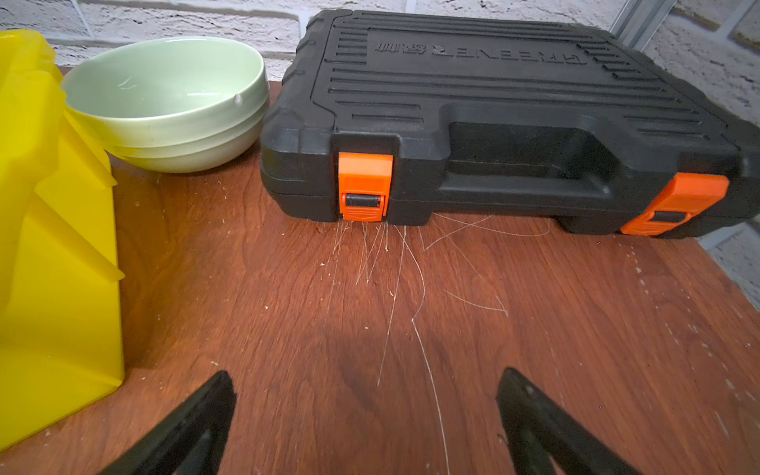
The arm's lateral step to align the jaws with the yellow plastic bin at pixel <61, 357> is 13 centimetres to the left.
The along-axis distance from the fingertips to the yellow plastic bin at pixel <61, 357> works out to 2 centimetres.
